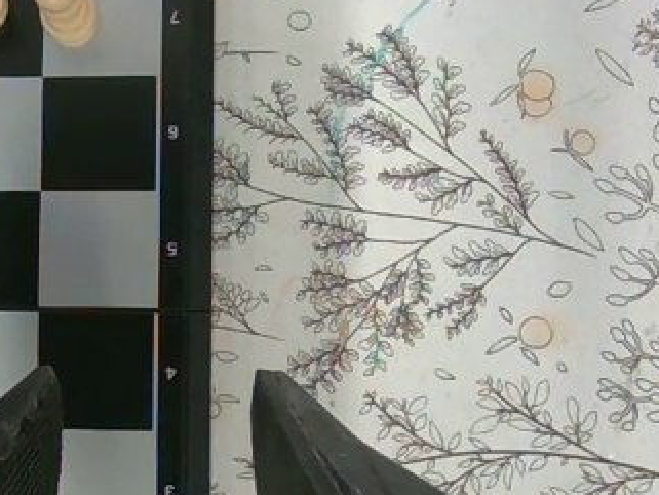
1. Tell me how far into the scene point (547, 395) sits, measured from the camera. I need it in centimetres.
26.1 centimetres
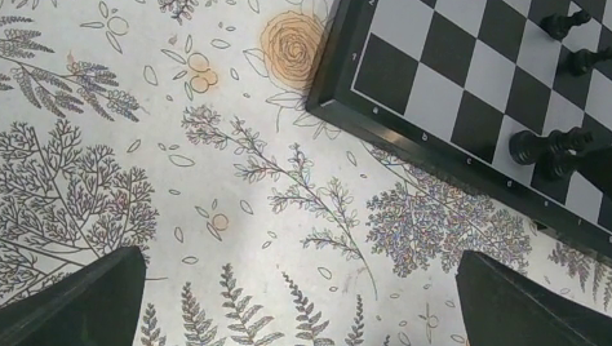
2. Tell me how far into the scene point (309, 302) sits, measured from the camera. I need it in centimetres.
26.5 centimetres
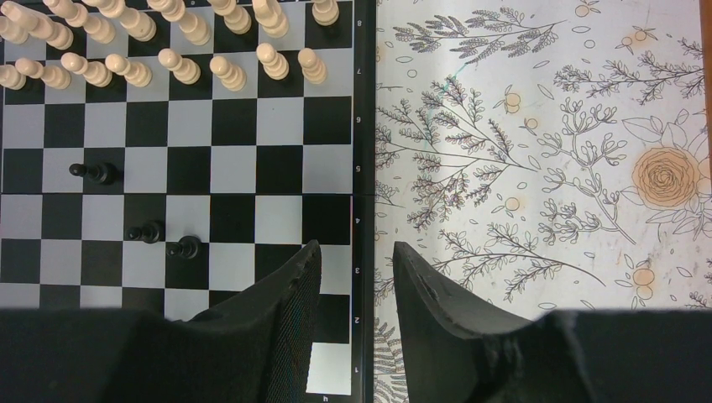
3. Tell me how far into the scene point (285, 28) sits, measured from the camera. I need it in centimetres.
23.6 centimetres
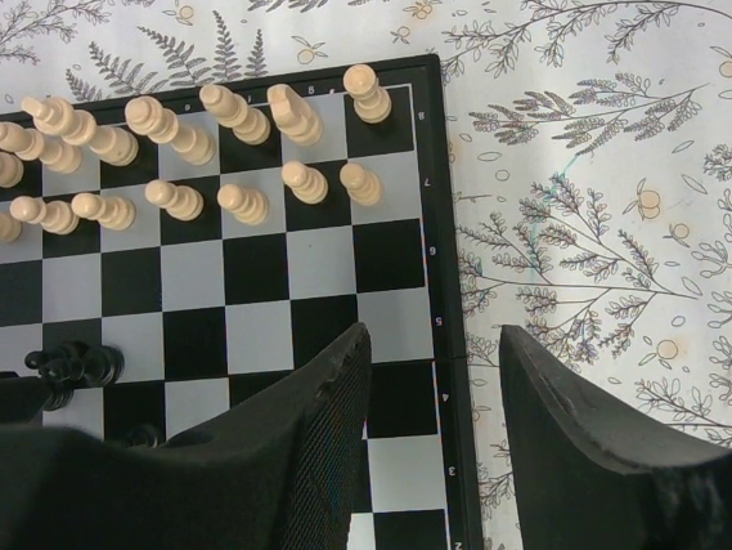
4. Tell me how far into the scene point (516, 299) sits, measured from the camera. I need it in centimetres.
25.5 centimetres
